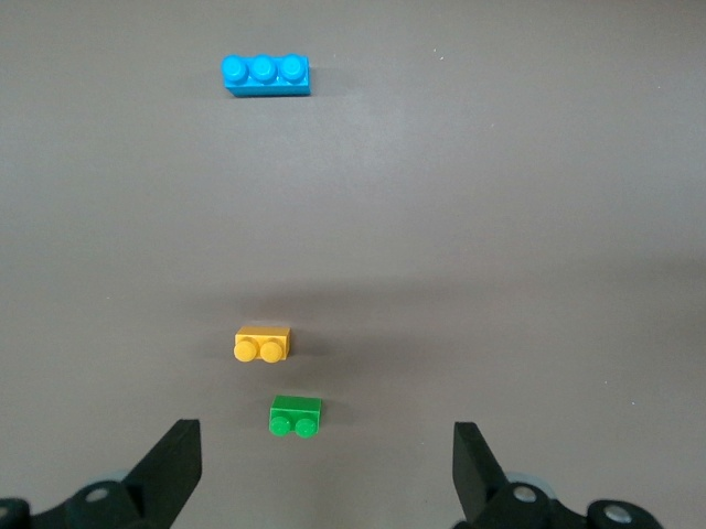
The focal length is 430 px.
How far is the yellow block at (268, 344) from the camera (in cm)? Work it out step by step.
Real span ≈ 6.4 cm
Edges: (235, 344), (289, 345)
Apparent span = √((289 - 235)² + (345 - 344)²) = 54 px
Distance from the camera = focal length × real span / apparent span = 430 × 6.4 / 54 = 51.0 cm
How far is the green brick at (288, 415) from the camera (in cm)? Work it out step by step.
Real span ≈ 6.1 cm
Edges: (271, 414), (319, 418)
Apparent span = √((319 - 271)² + (418 - 414)²) = 48 px
Distance from the camera = focal length × real span / apparent span = 430 × 6.1 / 48 = 54.6 cm
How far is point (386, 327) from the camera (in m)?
0.568
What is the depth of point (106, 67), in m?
0.504
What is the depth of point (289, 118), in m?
0.521
